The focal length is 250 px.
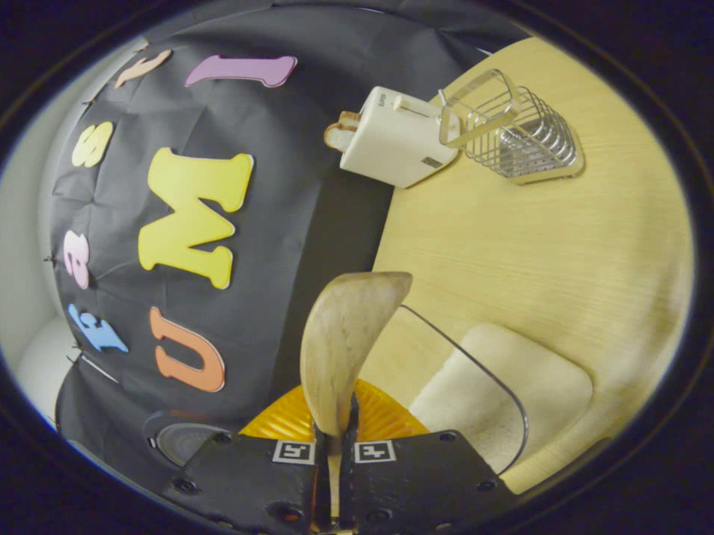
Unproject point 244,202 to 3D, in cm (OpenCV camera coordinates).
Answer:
(-25.0, -17.5, 49.8)

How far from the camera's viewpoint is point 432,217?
0.42m

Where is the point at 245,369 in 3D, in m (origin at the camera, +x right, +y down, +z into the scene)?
(-0.333, 0.346, 0.620)

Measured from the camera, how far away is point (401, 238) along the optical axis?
514 mm

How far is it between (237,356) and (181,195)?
0.53 meters

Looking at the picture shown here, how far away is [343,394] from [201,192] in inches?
23.08

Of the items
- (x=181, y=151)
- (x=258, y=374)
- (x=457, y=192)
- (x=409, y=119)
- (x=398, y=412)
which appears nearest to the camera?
(x=398, y=412)

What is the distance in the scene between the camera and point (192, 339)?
0.57 metres

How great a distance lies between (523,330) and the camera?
0.615ft

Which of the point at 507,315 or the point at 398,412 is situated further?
the point at 507,315

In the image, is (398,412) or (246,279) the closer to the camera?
(398,412)

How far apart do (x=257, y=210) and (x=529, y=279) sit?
0.53 m

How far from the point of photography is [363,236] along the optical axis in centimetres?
58.8

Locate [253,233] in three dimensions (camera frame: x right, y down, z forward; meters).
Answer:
(-0.236, -0.094, 0.525)

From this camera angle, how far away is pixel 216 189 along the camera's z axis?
0.47 metres

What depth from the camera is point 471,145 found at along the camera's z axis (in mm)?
223

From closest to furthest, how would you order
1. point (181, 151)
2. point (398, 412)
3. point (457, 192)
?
point (398, 412) → point (457, 192) → point (181, 151)

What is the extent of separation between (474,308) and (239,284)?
51.8 cm

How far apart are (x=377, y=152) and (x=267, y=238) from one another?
32.1 cm

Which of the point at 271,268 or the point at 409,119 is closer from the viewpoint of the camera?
the point at 409,119

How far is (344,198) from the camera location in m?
0.55

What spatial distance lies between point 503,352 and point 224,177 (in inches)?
24.09

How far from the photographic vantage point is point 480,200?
0.980 feet
